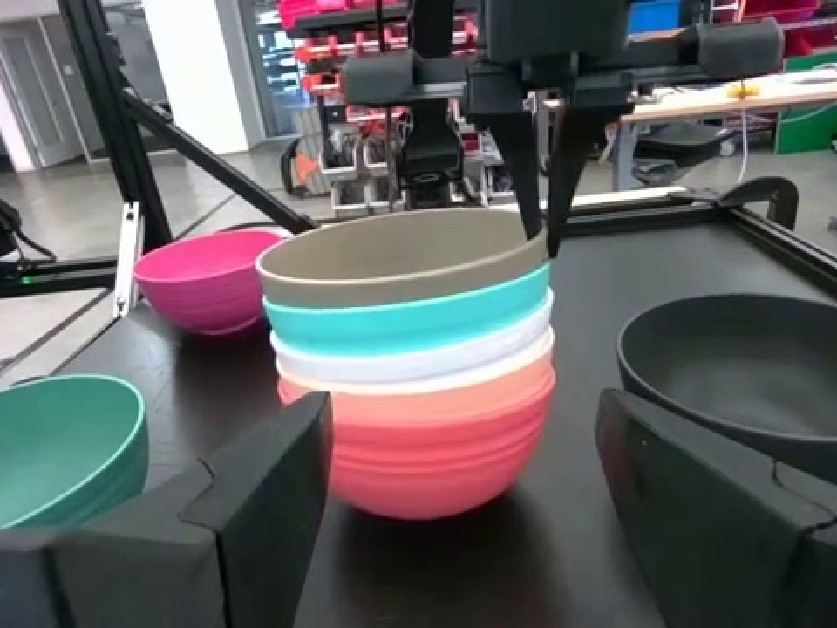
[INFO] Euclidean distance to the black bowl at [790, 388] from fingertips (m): 0.315
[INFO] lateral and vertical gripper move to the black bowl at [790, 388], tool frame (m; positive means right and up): [0.218, -0.101]
